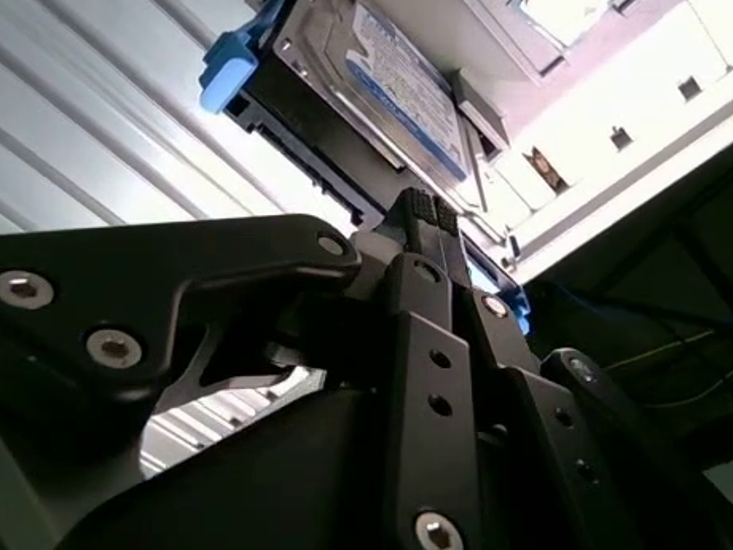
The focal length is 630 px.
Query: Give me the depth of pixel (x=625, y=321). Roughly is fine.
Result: 54 inches
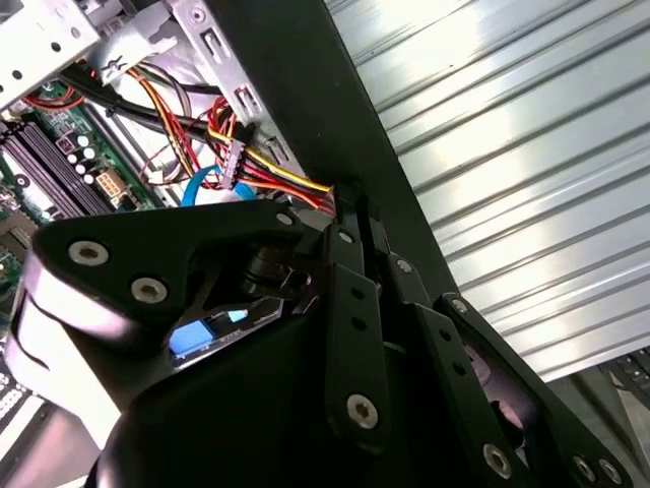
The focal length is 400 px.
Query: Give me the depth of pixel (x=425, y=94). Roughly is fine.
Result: 12 inches
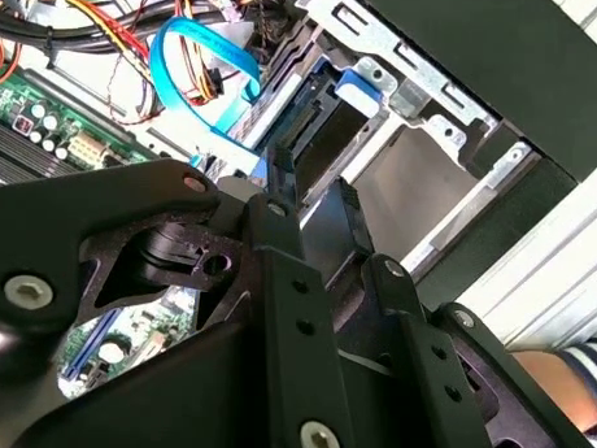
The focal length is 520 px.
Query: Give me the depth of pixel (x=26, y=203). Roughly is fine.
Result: 3 inches
